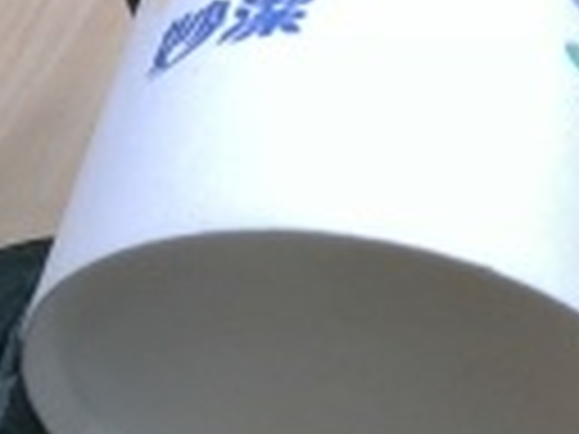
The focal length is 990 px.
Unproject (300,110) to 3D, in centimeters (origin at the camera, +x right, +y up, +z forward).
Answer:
(0.1, 0.8, 7.3)

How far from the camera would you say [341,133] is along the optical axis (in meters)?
0.072

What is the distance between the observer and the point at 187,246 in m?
0.071

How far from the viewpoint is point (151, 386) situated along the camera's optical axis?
85mm

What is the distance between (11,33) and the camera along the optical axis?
0.348m

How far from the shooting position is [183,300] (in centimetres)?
7.6

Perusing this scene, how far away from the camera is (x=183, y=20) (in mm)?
86

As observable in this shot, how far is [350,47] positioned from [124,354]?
0.031 m

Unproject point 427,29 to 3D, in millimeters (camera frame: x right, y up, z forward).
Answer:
(11, 15, 78)

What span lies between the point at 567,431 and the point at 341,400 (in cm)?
1.8

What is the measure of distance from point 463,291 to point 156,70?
3.3cm

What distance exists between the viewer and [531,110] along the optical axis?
7.6 centimetres

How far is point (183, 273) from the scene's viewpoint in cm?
7.3

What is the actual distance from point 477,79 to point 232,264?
2.4 cm

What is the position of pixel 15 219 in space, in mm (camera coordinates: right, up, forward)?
(-79, -1, 281)

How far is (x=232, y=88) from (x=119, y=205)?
0.013m

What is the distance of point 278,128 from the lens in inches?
2.87
